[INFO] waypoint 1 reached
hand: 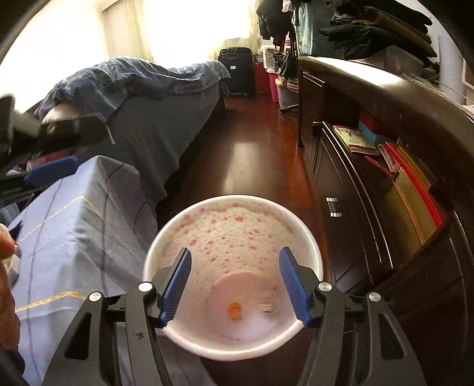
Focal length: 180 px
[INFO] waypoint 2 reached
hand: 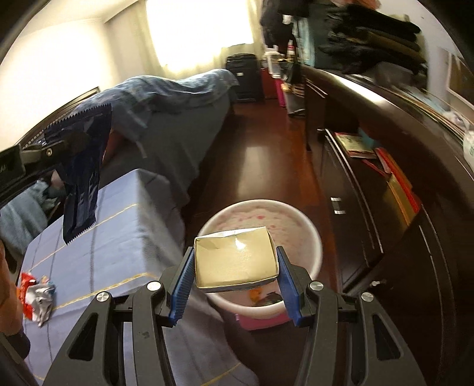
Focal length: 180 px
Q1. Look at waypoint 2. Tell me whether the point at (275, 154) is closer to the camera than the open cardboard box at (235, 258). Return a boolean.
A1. false

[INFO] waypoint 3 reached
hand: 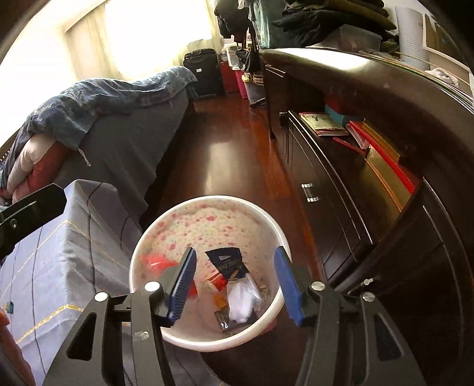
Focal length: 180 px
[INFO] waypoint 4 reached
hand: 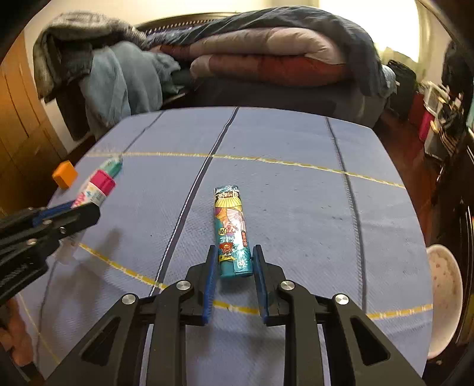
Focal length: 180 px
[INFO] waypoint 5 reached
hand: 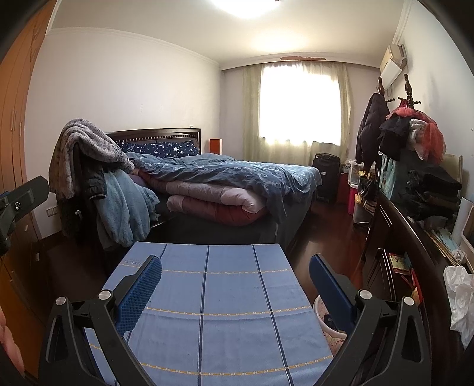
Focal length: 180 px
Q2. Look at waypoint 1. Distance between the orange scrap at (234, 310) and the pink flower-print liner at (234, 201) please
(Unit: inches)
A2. approx. 10.4 in

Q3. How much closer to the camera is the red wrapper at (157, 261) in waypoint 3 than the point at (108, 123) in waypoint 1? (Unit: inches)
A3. 4.4 in

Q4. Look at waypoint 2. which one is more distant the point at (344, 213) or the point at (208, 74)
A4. the point at (208, 74)

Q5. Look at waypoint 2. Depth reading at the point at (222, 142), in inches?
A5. approx. 59.9 in

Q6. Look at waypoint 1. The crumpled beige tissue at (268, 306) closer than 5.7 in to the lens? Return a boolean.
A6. false

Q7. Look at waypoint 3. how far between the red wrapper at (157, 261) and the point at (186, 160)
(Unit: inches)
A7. approx. 40.3 in

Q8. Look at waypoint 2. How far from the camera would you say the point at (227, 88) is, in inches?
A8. approx. 56.3 in

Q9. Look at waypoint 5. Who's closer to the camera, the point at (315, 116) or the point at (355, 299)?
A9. the point at (355, 299)

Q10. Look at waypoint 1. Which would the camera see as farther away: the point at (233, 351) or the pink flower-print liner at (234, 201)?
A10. the pink flower-print liner at (234, 201)

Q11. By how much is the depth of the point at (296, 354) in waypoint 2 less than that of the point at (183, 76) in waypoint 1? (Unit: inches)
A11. 13.8 in

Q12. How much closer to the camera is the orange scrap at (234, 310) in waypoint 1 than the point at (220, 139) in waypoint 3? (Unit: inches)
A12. 37.4 in

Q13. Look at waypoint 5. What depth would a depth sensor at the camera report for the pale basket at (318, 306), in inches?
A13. approx. 18.6 in

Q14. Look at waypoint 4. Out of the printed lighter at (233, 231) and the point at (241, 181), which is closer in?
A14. the printed lighter at (233, 231)

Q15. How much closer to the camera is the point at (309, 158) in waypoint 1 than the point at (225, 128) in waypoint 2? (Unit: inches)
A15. 34.1 in

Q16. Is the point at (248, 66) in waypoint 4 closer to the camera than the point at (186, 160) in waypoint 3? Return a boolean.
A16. true

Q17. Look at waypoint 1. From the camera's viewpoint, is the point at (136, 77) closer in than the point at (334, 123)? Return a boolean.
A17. true

